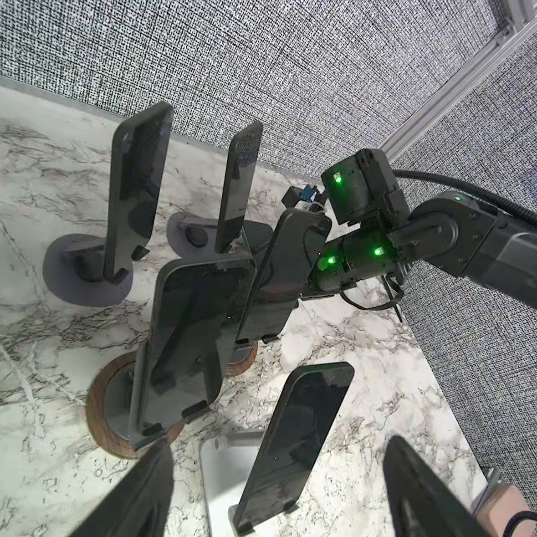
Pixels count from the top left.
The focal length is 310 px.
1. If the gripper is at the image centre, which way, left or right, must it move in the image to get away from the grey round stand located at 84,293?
right
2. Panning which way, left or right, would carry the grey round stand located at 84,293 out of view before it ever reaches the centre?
right
